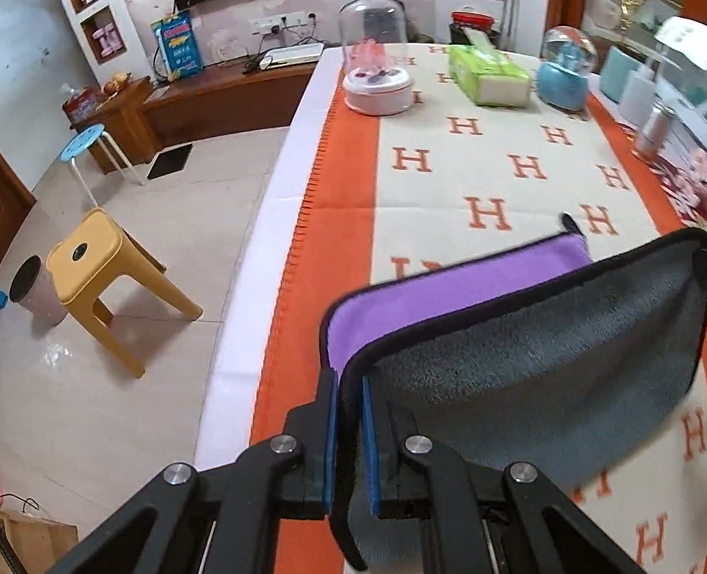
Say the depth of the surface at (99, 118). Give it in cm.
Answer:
144.5
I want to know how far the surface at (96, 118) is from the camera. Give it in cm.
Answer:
143.5
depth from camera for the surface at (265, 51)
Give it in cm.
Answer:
163.9
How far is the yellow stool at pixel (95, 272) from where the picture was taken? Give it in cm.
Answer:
76.7
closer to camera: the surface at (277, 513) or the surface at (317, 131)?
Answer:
surface at (277, 513)
